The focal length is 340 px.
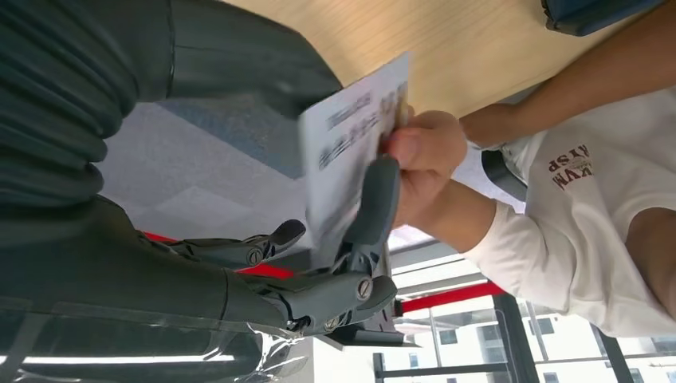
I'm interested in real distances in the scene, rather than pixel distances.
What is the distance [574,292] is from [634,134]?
0.275m

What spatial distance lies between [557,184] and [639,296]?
0.196 meters

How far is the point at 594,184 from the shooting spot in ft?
1.783

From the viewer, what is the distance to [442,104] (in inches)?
21.76

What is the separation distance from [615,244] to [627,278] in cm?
4.9

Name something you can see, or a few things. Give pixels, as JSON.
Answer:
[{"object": "white ID card", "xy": [351, 152]}]

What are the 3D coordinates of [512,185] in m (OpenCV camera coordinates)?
(0.479, -0.029, 0.934)

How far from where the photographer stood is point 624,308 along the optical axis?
19.19 inches

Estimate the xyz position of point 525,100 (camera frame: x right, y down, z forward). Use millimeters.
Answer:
(330, -167, 595)

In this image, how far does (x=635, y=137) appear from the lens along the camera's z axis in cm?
54.4

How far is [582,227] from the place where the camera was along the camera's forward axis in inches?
20.89

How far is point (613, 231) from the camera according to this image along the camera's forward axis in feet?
1.641

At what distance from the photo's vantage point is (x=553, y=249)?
0.517 meters

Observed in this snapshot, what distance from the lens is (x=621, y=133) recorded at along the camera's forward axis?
1.825ft
